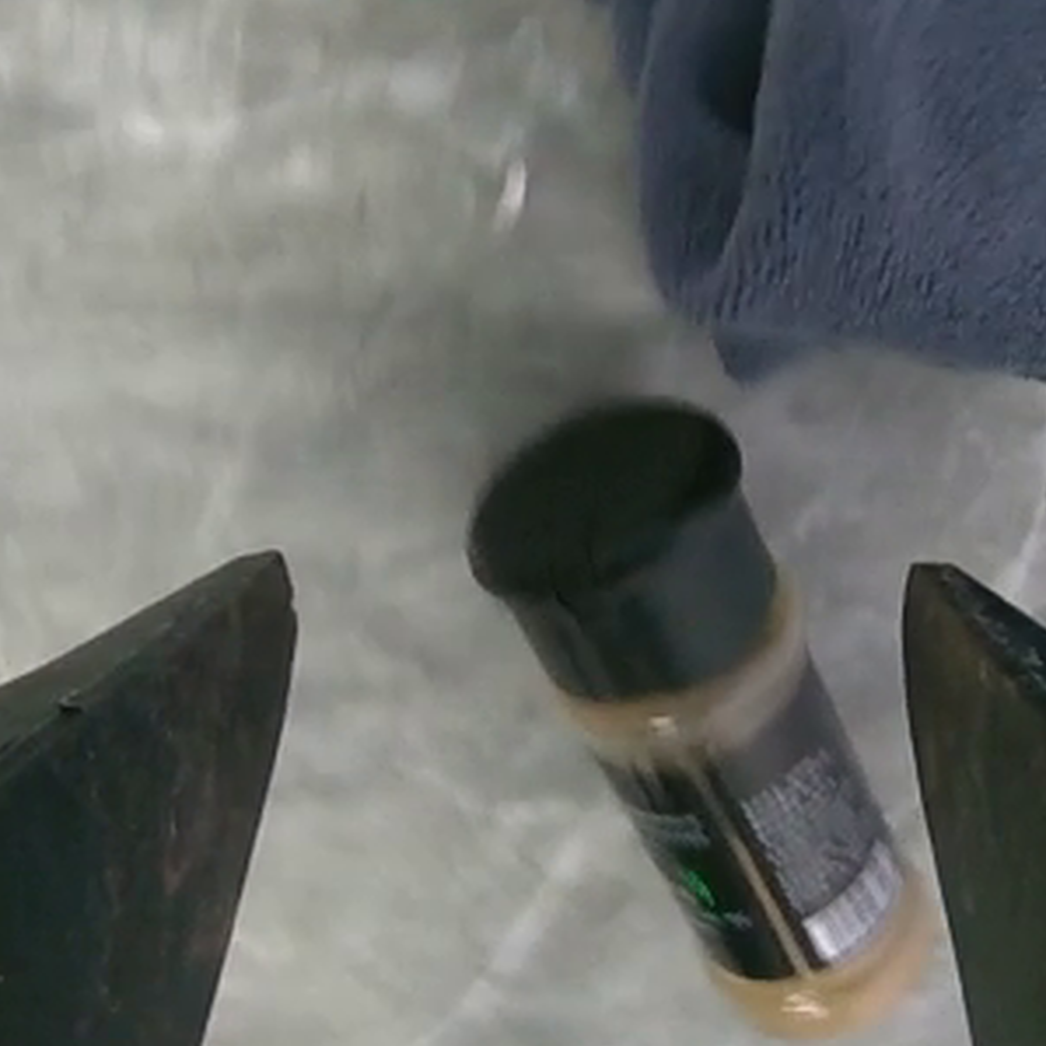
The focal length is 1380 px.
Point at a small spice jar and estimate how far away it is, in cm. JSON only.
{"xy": [617, 536], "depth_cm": 18.3}
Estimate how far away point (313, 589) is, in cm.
20.8
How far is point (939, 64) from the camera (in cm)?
14.4
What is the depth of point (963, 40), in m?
0.144
